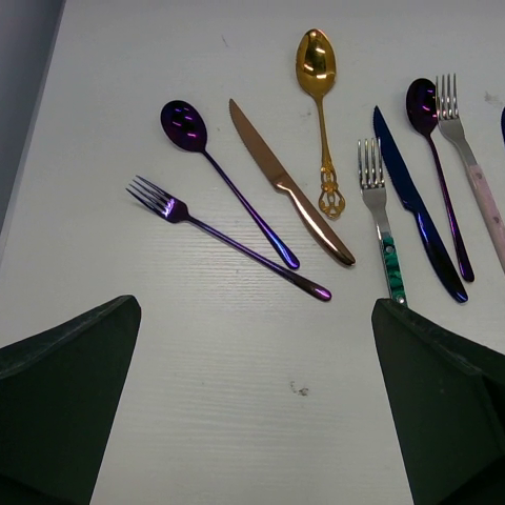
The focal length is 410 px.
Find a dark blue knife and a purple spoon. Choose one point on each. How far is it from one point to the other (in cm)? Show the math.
Dark blue knife: at (397, 168), depth ≈ 40.1 cm
Purple spoon: at (182, 121), depth ≈ 40.0 cm
Difference in the image plane ≈ 21.5 cm
Depth difference = 40.1 − 40.0 = 0.1 cm
Total distance = √(difference in the image plane² + depth difference²) = √(21.5² + 0.1²) = 21.5 cm
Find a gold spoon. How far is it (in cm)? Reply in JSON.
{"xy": [315, 58], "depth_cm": 41.5}
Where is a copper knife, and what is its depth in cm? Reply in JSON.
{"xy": [273, 170], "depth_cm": 40.3}
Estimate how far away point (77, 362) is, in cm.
10.4
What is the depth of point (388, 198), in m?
0.396
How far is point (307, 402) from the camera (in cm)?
34.3
